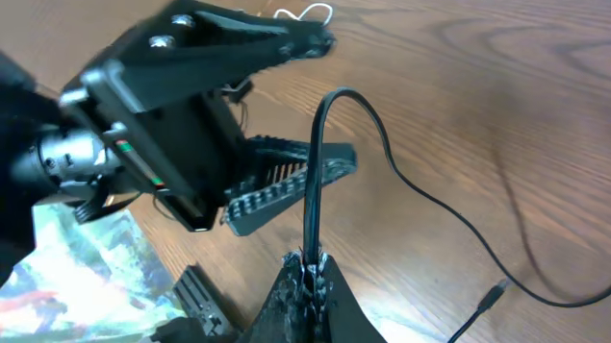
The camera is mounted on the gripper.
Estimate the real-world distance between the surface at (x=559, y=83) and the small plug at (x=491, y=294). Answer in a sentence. Between the surface at (x=559, y=83) and the small plug at (x=491, y=294), the distance is 30.8 centimeters.
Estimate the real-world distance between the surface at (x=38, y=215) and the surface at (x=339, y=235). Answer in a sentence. Between the surface at (x=38, y=215) and the surface at (x=339, y=235), the distance is 73.9 centimeters.
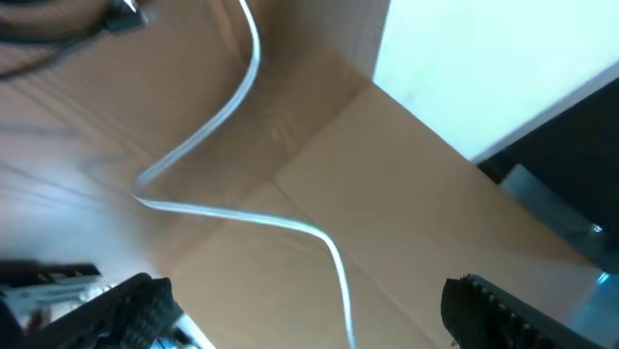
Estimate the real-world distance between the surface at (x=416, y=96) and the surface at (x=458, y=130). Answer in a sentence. Between the surface at (x=416, y=96) and the surface at (x=458, y=130), the distance is 13.5 centimeters.
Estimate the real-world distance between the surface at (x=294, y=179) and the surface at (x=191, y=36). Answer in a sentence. Between the surface at (x=294, y=179) and the surface at (x=191, y=36), the distance is 61.7 centimeters.
